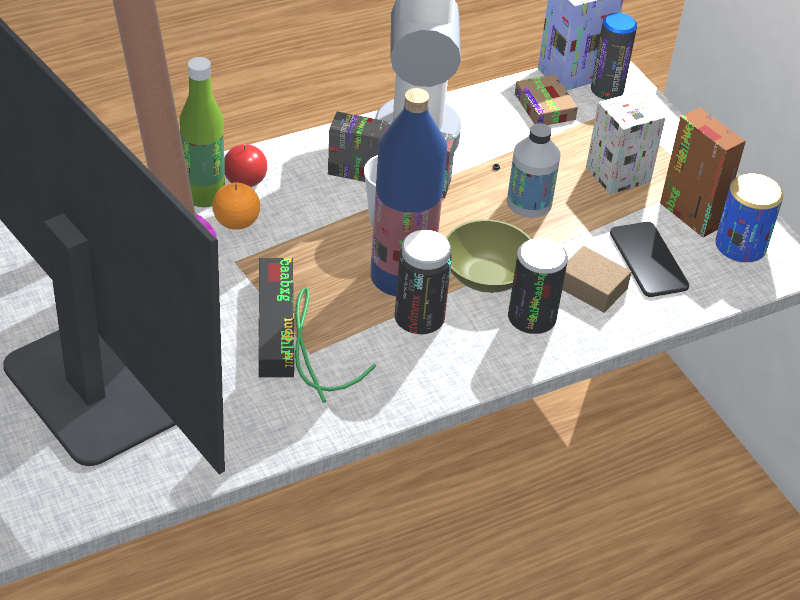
**Question:** Of the box at 595,279 and the monitor at 106,277, which one is farther from the camera?
**Answer:** The box.

**Question:** Of the spot at pixel 381,39 and the phone at 649,259, which one is farther from the camera?
**Answer:** The spot at pixel 381,39.

**Question:** Of the spot at pixel 12,567 and the spot at pixel 268,58, which one is farther from the camera?
**Answer:** The spot at pixel 268,58.

**Question:** Of the can at 749,217 and the spot at pixel 523,12, which one is farther from the camera?
**Answer:** The spot at pixel 523,12.

**Question:** Of the spot at pixel 646,329 and the spot at pixel 784,123, which one is farther from the camera?
**Answer:** The spot at pixel 784,123.

**Question:** Is the spot at pixel 719,207 out past 90 centimetres from the camera? Answer yes or no.
**Answer:** Yes.

**Question:** dist the can at 749,217 to the phone at 649,259?
**Answer:** 15 centimetres.

**Question:** How far do you reckon the spot at pixel 646,329 is from the spot at pixel 719,207?
**Answer:** 24 centimetres.

